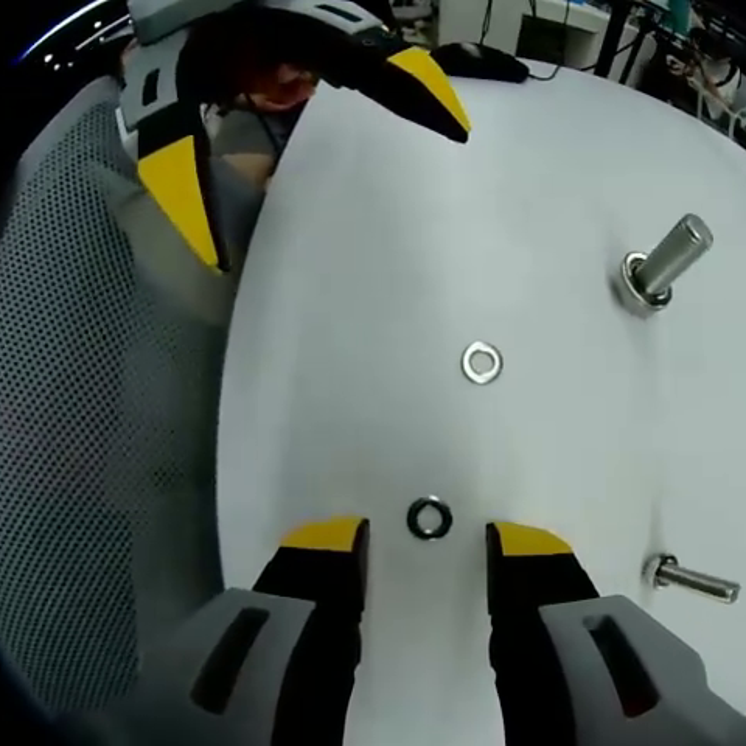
Input: Looking at the small washer near (428, 504), how wide is it in mm? Leave out the unit.
Output: 19
Input: How far does the small washer near (428, 504) lie from the point of view of this shot in mm? Leave out the unit.
Output: 131
